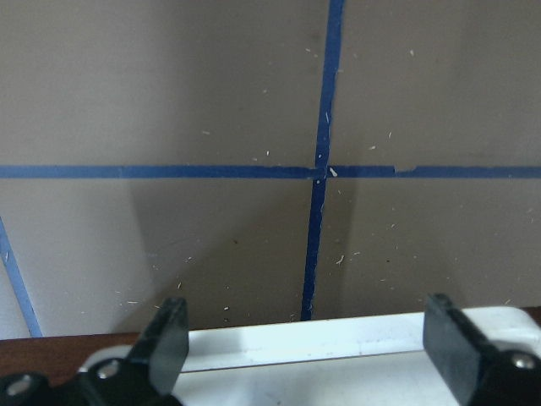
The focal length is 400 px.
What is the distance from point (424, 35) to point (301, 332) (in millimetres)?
197

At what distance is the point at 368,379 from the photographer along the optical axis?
0.711 feet

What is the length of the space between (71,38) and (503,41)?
268 mm

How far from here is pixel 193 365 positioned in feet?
0.701

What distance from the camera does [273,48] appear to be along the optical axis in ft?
0.805

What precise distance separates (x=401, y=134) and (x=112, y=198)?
212mm

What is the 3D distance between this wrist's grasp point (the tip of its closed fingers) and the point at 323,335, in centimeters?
7.9

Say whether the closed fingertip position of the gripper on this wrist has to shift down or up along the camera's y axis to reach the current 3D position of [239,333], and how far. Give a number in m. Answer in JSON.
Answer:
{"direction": "down", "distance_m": 0.037}

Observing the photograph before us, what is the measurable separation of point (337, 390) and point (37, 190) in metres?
0.242

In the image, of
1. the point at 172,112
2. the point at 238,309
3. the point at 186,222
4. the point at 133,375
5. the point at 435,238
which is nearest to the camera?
the point at 133,375

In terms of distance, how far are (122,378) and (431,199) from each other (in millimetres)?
266

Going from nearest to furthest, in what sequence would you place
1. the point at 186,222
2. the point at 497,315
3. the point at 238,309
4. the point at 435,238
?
the point at 497,315, the point at 186,222, the point at 435,238, the point at 238,309

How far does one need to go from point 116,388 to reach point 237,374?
0.470ft

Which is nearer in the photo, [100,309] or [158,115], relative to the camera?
[158,115]

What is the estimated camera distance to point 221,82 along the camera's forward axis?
0.253 metres

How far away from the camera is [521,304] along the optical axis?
1.196 feet

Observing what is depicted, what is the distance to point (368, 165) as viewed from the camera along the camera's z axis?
0.287m

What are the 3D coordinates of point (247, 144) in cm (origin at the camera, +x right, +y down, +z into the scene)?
(-2.1, -4.0, 27.4)

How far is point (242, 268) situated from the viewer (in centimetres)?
32.5

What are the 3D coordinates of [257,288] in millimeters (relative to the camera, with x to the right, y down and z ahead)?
(-17, 73, 336)

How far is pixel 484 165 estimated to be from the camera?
0.961 feet

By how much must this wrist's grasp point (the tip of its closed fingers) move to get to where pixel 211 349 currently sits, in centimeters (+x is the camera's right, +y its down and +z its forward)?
(-4.8, 4.3, 6.1)

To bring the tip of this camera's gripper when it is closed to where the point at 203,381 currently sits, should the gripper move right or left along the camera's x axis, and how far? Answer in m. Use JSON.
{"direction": "left", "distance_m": 0.051}

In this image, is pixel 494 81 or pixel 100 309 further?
pixel 100 309

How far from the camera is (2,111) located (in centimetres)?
25.3

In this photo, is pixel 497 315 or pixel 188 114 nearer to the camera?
pixel 497 315

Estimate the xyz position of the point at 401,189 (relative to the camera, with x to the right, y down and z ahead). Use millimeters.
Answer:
(94, -9, 299)
